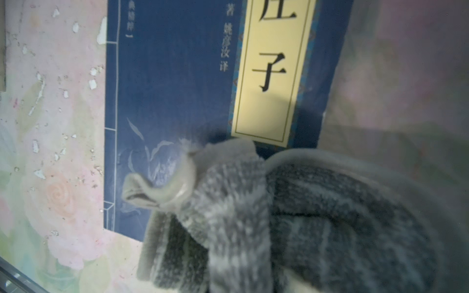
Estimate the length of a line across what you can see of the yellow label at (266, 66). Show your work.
Actual size: about 3.2 cm
Opposite edges: (240, 61), (301, 73)
Size in the image = sqrt((301 - 240)^2 + (73 - 61)^2) = 62 px
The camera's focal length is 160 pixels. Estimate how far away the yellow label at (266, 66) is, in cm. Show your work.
Depth = focal length * actual size / size in the image = 160 * 3.2 / 62 = 8.3 cm
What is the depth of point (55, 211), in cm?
15.3
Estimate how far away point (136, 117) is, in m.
0.11
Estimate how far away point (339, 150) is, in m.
0.09
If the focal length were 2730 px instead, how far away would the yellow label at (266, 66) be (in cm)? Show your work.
Depth = focal length * actual size / size in the image = 2730 * 3.2 / 62 = 140.9 cm
